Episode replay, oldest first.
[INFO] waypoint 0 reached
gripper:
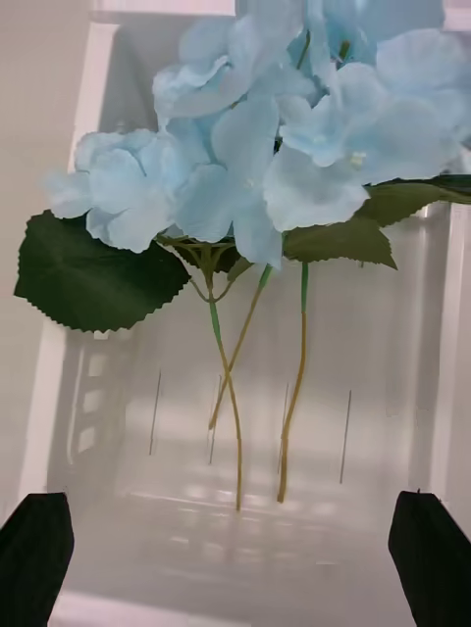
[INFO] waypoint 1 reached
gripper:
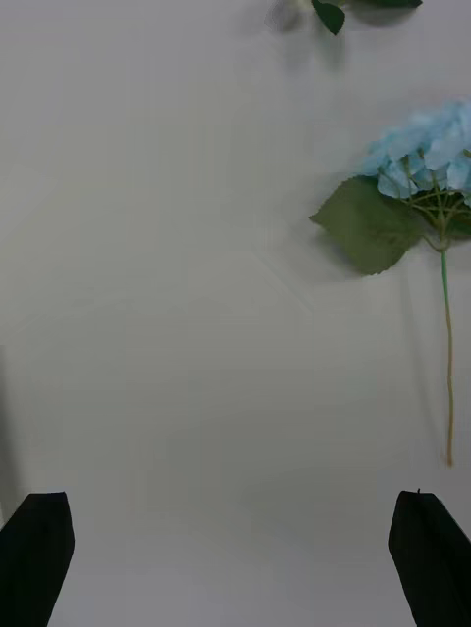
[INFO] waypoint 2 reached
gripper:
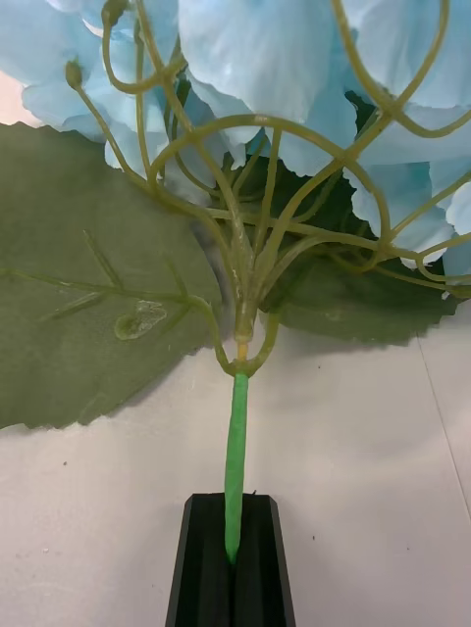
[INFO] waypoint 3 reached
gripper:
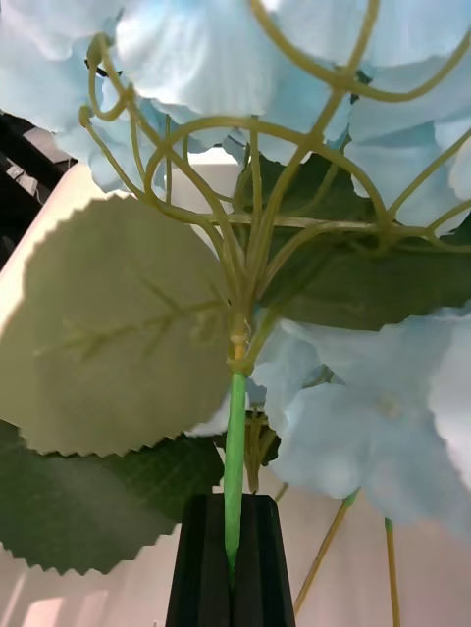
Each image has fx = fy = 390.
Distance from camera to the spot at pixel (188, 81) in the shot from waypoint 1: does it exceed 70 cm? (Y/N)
N
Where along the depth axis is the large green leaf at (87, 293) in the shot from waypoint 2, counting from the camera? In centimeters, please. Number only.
12.0
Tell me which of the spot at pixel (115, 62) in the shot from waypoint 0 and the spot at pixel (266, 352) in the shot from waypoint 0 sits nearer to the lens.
spot at pixel (115, 62) in the shot from waypoint 0
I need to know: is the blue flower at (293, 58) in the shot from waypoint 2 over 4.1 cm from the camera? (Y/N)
Y
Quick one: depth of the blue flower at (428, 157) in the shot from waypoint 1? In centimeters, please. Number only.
28.4
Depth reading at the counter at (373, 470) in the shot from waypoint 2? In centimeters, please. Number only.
11.3
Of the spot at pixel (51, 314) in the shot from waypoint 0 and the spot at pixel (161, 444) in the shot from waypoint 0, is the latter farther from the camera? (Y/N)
Y
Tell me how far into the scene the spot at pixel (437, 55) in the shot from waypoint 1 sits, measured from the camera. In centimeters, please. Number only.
36.6
